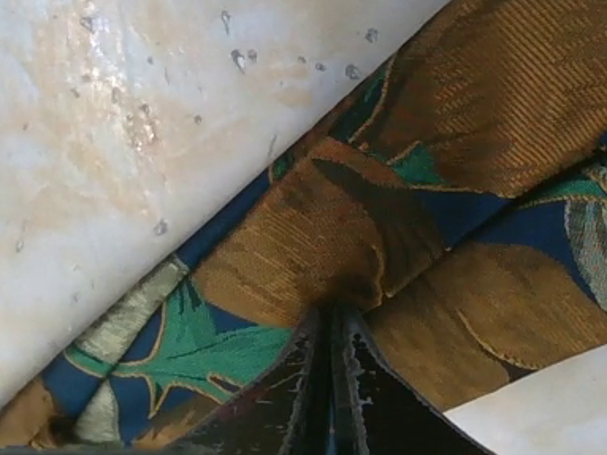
How far off is point (389,68) from whoever took this picture? (in meters) Roughly is fine. Return JSON.
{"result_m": 0.12}
Find the real distance, not the image one, between point (49,197) and point (175,18). (in meters) Roughly is fine. Return JSON.
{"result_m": 0.05}
Estimate the camera's range to point (49,197). (in meters) Roughly is fine. Return JSON.
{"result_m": 0.15}
